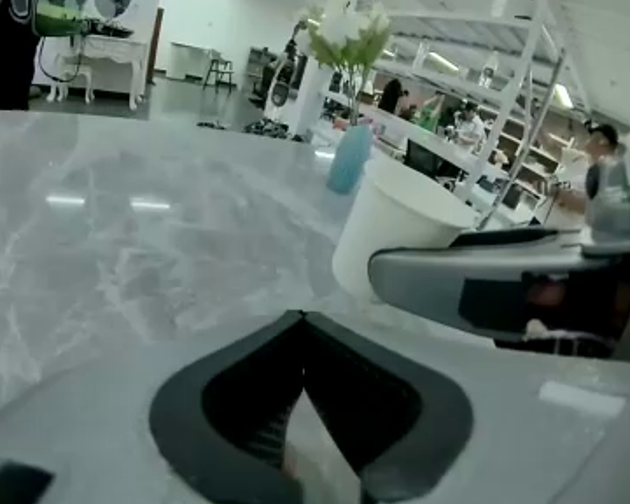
pixel [303, 189] z-depth = 40.6 cm
pixel [216, 226] depth value = 27.1 cm
pixel [210, 21] z distance from camera = 331.9 cm
pixel [385, 193] observed depth = 12.3 cm
distance camera to pixel [160, 298] = 18.7 cm
